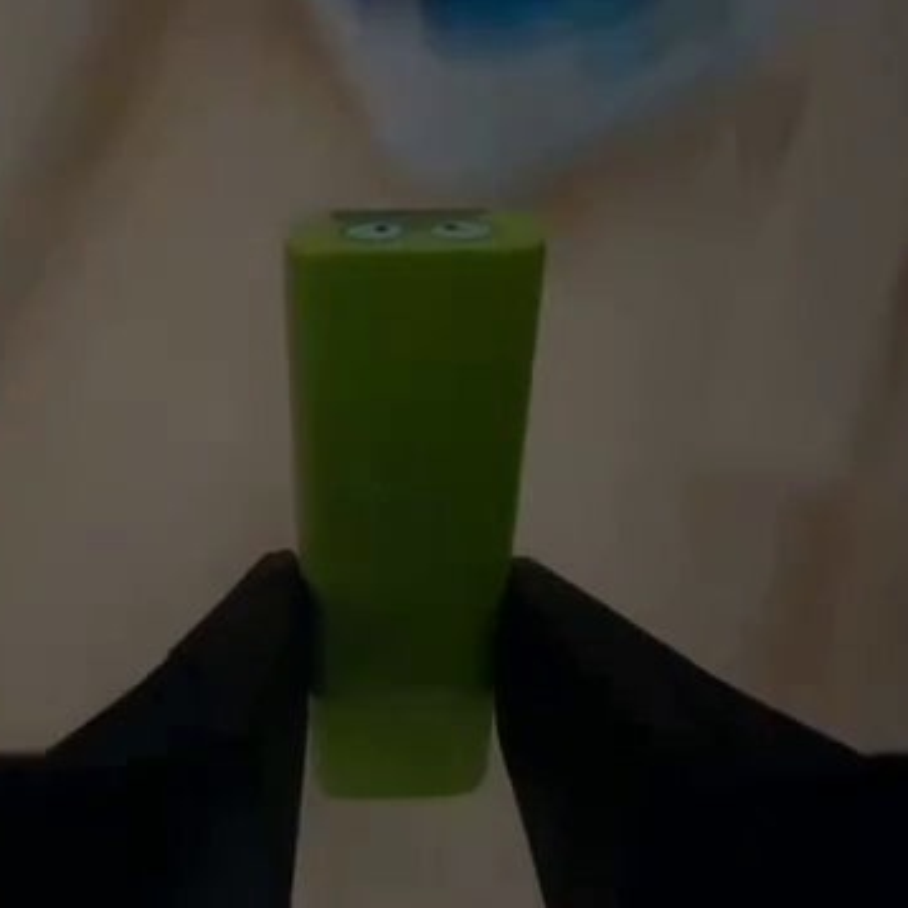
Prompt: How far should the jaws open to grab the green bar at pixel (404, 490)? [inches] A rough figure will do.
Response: I'd put it at 1 in.

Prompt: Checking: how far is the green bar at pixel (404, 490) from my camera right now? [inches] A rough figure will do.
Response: Approximately 3 in.

